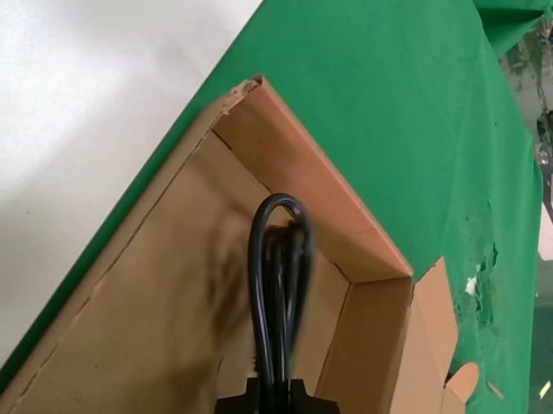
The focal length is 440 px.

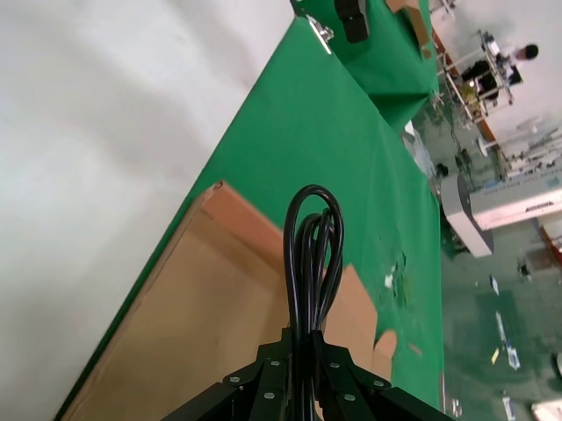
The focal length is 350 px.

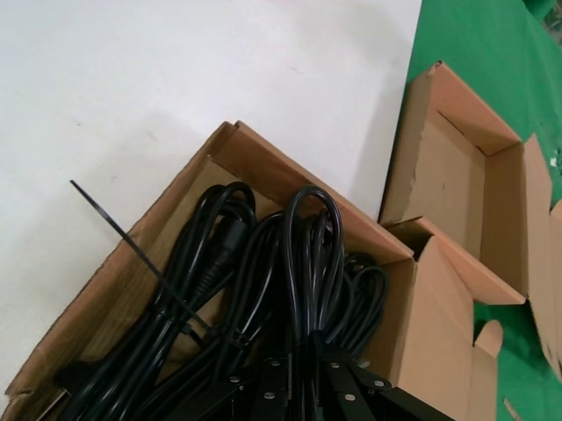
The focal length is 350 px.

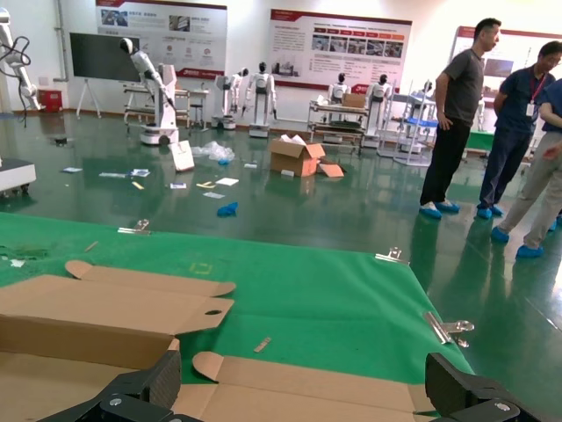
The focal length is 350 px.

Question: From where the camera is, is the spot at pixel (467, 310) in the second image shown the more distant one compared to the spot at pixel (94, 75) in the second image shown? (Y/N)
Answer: Y

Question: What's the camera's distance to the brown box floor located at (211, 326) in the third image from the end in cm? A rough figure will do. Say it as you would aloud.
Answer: thirty-three centimetres

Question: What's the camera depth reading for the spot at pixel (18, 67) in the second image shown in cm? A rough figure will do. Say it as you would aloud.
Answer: twenty-seven centimetres

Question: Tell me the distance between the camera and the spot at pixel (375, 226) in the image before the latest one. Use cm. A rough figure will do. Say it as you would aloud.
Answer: twenty-seven centimetres

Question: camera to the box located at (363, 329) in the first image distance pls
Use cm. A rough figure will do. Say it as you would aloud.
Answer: thirty centimetres

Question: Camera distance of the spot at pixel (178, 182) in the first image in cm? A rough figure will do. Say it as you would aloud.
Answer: twenty-three centimetres

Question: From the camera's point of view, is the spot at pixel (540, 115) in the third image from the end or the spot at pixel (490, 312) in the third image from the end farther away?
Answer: the spot at pixel (540, 115) in the third image from the end

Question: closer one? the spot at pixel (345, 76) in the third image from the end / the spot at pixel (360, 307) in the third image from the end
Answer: the spot at pixel (360, 307) in the third image from the end

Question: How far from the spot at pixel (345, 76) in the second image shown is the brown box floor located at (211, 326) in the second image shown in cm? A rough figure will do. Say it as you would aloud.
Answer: sixty-two centimetres

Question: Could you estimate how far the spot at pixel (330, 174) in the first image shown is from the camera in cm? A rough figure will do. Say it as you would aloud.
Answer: twenty-six centimetres

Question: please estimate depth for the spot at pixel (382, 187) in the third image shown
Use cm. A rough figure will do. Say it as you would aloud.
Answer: thirty-seven centimetres

